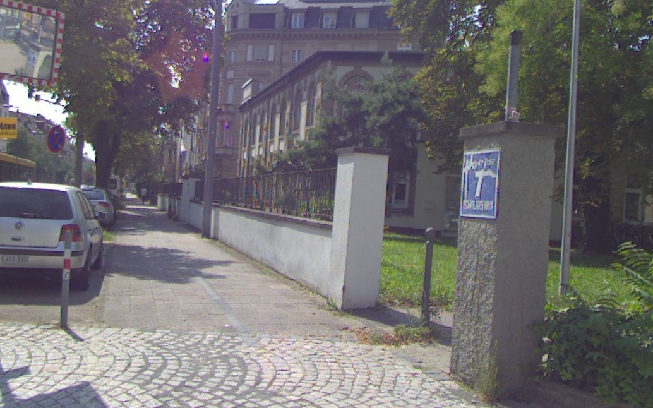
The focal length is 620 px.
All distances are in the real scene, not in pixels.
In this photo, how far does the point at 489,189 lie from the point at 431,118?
16773 mm

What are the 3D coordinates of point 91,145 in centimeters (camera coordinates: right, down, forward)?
(-1335, -319, 3394)

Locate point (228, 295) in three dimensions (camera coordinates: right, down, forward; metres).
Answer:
(-1.23, 1.10, 7.74)

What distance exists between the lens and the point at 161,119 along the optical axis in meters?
29.5

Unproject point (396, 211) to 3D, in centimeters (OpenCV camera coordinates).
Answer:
(290, 30, 2683)

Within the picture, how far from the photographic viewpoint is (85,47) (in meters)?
14.5

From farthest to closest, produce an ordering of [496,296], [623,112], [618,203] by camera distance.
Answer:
[618,203] > [623,112] > [496,296]

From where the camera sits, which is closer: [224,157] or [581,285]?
[581,285]

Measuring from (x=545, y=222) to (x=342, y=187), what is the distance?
1975 cm

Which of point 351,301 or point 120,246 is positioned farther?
point 120,246

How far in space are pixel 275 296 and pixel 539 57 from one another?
11377mm

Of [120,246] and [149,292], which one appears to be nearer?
[149,292]

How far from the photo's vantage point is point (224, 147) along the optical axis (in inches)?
2267

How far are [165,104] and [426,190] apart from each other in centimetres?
1488

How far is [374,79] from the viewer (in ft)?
75.8

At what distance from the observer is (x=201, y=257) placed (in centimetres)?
1209

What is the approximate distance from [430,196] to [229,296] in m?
19.6

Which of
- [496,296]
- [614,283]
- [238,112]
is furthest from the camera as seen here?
[238,112]

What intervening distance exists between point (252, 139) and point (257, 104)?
242 cm

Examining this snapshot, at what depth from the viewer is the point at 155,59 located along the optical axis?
95.0 feet

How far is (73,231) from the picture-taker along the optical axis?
7.75 m

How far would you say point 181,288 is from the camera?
7.97 meters

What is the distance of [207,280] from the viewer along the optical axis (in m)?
8.96
